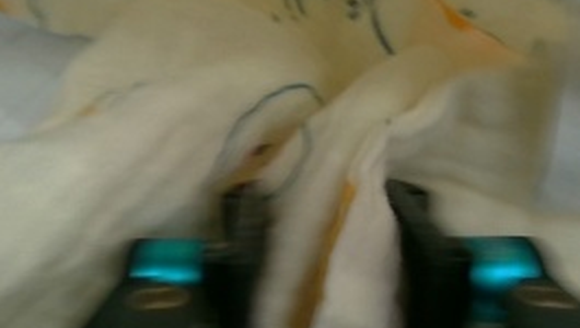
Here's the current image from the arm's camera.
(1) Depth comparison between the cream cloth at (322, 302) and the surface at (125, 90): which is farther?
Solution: the surface at (125, 90)
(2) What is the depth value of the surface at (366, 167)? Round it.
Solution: 10 centimetres
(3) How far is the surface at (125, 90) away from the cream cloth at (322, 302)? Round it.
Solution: 6 centimetres
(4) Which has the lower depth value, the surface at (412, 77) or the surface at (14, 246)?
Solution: the surface at (14, 246)
